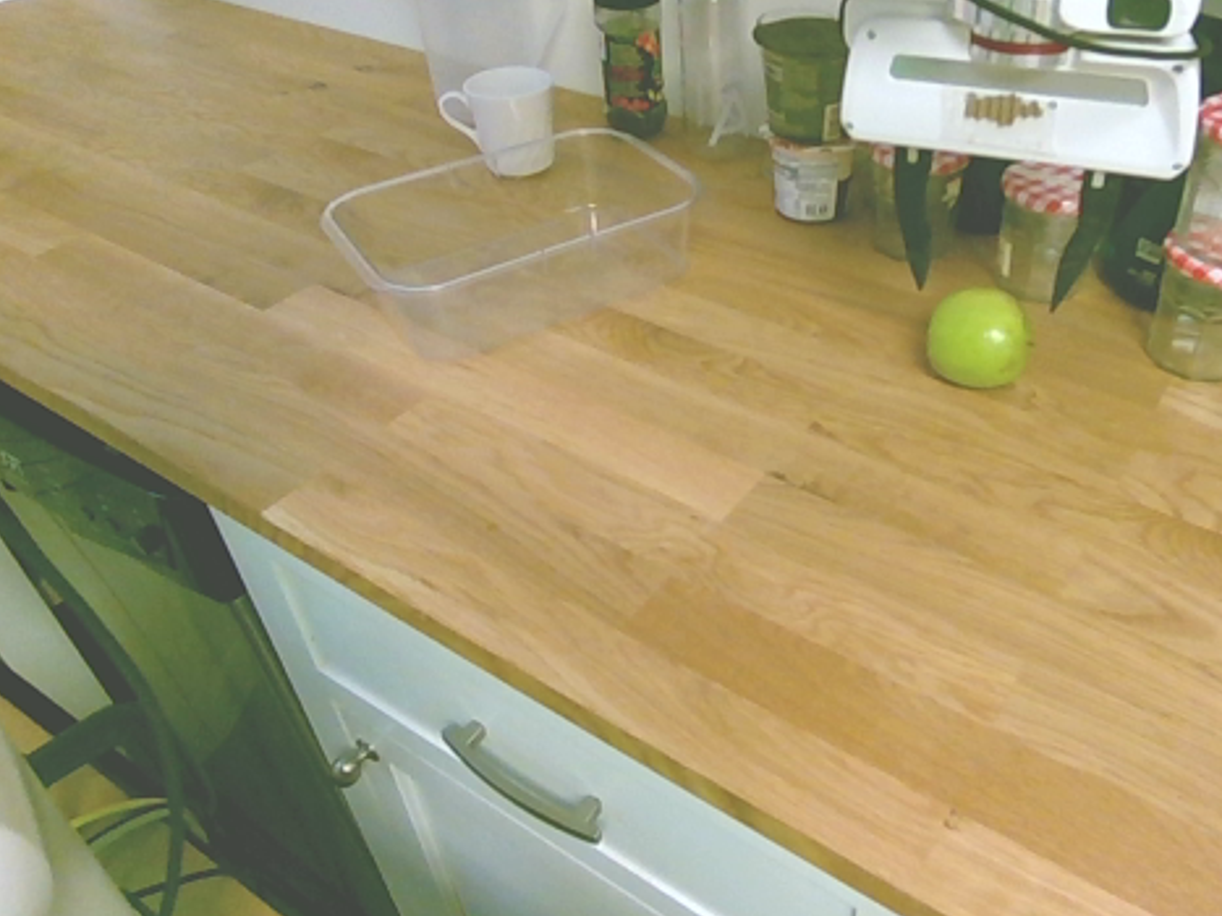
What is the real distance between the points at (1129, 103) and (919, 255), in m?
0.154
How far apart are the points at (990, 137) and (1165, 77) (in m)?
0.096
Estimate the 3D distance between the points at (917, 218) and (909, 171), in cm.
3.1
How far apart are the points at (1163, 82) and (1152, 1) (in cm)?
4.6
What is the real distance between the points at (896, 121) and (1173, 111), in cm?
15.0
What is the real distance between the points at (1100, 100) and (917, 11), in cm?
11.0
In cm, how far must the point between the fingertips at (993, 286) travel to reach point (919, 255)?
5.2
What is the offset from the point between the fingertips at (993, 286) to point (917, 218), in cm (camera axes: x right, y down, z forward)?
-5.1, -4.0, -1.9
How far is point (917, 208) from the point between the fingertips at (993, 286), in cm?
7.3
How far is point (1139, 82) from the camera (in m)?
0.540
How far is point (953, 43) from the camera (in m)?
0.561
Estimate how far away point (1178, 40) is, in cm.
51.4
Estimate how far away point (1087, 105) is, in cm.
55.4
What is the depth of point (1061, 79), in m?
0.554
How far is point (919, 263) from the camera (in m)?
0.651
